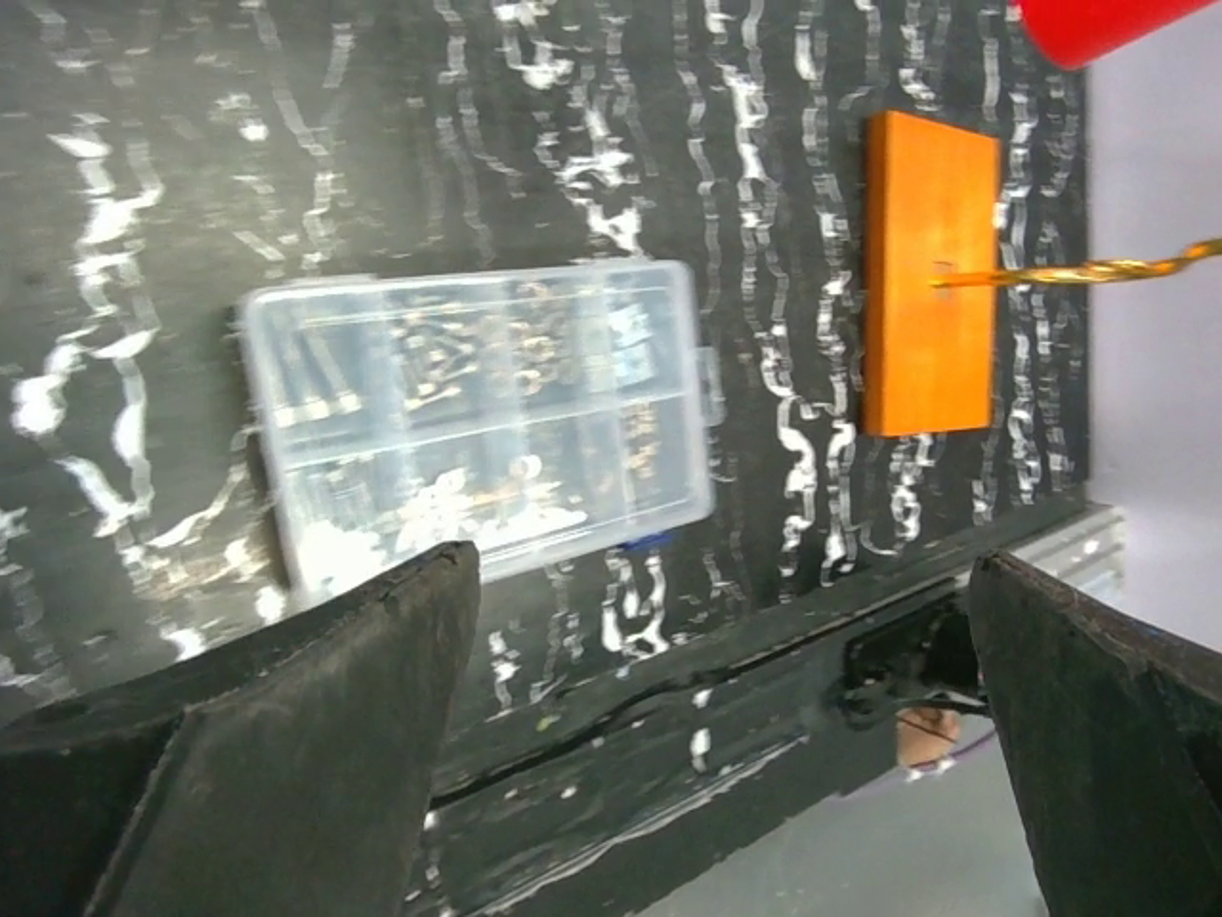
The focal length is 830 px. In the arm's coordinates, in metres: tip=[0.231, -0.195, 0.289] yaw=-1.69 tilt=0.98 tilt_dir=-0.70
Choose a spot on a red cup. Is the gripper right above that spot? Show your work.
Red cup: pixel (1077, 39)
Where the gripper would land: (352, 460)
Offset right in the picture ≈ 0.162 m
Offset up in the picture ≈ 0.139 m
Picture right, in the arm's axes = (cos(yaw), sin(yaw)) = (cos(-1.69), sin(-1.69)) = (-0.119, -0.993)
Picture up, in the arm's axes = (-sin(yaw), cos(yaw)) = (0.993, -0.119)
Move = offset right · picture right + offset up · picture up = 0.162 · (-0.119, -0.993) + 0.139 · (0.993, -0.119) = (0.119, -0.177) m
Target = tip + move = (0.231, -0.195) + (0.119, -0.177) = (0.350, -0.372) m
Length of the move = √(0.119² + (-0.177)²) = 0.213 m
Lined up (within 0.02 m)? 0.213 ≥ 0.02, so no
